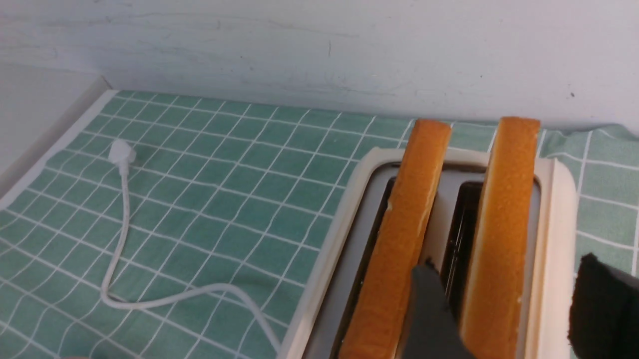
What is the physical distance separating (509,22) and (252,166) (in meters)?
0.34

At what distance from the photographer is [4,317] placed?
0.54 m

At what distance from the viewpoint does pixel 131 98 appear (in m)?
0.81

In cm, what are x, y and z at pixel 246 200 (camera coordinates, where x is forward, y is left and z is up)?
(54.2, 9.9, -1.5)

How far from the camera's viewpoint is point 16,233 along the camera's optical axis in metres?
0.65

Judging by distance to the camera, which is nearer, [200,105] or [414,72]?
[414,72]

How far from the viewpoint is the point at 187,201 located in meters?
0.58

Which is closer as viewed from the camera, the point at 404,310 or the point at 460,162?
the point at 404,310

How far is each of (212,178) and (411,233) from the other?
0.45 meters

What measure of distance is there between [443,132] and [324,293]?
0.10 meters

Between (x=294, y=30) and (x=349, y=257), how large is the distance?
1.162 ft

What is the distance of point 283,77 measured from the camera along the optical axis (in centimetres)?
59.3

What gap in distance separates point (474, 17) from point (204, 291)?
371 millimetres

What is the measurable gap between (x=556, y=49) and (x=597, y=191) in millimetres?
132

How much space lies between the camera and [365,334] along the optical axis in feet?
0.51

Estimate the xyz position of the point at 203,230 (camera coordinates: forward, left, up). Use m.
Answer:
(0.533, 0.148, -0.050)

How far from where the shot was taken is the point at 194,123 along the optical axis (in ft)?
2.26

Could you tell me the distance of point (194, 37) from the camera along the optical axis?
2.035ft

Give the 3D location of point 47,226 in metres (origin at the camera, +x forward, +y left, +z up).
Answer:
(0.634, 0.392, -0.054)

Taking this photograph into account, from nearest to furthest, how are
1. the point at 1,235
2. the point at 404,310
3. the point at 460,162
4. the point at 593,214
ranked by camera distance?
1. the point at 404,310
2. the point at 460,162
3. the point at 593,214
4. the point at 1,235

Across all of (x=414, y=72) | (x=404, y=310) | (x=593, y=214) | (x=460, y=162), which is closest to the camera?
(x=404, y=310)

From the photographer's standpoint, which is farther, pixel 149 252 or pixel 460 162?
pixel 149 252

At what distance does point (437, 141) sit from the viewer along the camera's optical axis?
20.4cm
